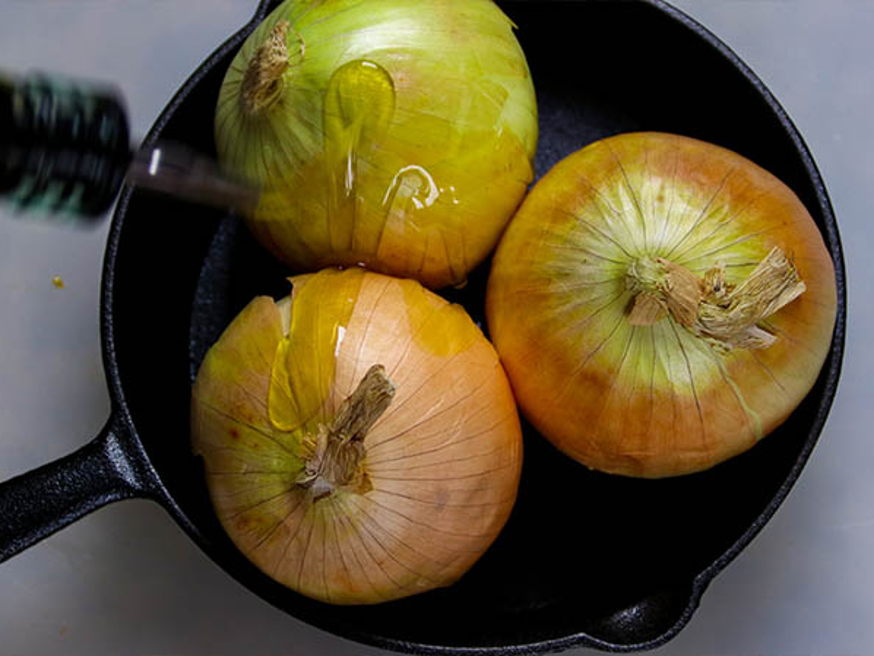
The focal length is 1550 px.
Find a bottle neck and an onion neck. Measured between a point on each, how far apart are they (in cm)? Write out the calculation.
Bottle neck: pixel (0, 136), depth ≈ 34.9 cm
Onion neck: pixel (713, 298), depth ≈ 37.5 cm
Gap in the image plane ≈ 17.1 cm
Depth gap = 37.5 - 34.9 = 2.6 cm
Straight-line distance = sqrt(gap in the image plane^2 + depth gap^2) = sqrt(17.1^2 + 2.6^2) = 17.3 cm
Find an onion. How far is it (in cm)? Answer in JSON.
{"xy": [659, 306], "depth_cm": 38.1}
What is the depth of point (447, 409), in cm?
40.0
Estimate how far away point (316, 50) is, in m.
0.41
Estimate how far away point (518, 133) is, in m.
0.42
